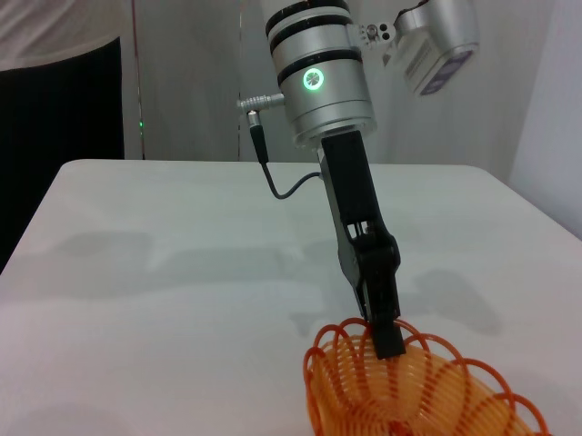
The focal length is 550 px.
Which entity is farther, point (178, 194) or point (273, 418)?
point (178, 194)

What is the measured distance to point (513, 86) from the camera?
822mm

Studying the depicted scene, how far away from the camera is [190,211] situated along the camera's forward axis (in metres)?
0.617

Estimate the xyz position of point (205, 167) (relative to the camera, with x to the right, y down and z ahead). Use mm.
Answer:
(-124, -70, 740)

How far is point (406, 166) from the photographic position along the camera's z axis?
32.49 inches

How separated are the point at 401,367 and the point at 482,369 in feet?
0.346

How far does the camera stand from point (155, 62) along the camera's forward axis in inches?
70.50

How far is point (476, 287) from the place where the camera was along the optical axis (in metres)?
0.533

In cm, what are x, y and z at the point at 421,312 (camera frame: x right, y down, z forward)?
(10.9, 8.2, 48.6)

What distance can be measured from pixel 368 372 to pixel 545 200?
0.503 meters

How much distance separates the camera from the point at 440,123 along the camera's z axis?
41.71 inches

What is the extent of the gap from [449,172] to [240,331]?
1.634ft

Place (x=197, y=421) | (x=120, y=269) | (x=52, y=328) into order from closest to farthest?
(x=197, y=421) → (x=52, y=328) → (x=120, y=269)

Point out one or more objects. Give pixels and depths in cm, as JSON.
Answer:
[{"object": "basket", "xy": [418, 391], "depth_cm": 34.8}]

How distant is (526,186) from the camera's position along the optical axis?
78.7cm

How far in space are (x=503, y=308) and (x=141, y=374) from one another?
0.320m

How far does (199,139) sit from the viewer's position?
193.0 centimetres

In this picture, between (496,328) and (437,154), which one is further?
(437,154)
